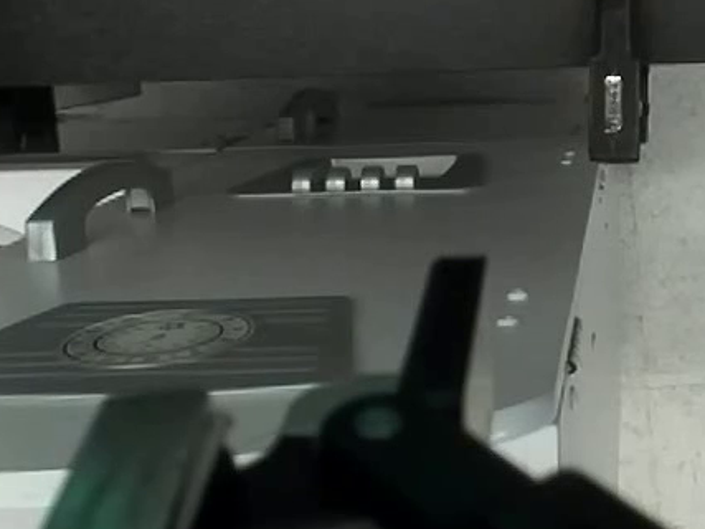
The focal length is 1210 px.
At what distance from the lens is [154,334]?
0.39 meters

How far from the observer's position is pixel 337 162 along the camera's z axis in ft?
2.35

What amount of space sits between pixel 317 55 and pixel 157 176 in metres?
0.21

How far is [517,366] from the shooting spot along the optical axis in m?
0.34

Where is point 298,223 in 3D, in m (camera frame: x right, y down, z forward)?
(-0.023, -0.018, 0.551)

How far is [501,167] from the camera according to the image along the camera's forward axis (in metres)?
0.67

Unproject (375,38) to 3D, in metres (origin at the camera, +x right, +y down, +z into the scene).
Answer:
(0.008, -0.080, 0.433)

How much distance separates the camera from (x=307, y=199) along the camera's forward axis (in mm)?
618

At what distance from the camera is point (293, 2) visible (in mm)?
437

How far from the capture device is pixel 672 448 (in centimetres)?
113.6

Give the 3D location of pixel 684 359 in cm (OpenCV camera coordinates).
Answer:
(30.9, 9.1, 111.3)

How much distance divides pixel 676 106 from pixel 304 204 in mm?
563

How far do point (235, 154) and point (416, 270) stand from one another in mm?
358

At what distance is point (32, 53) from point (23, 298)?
0.09m

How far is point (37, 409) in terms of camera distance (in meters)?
0.34

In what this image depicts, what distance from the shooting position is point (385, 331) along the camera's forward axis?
0.37 metres
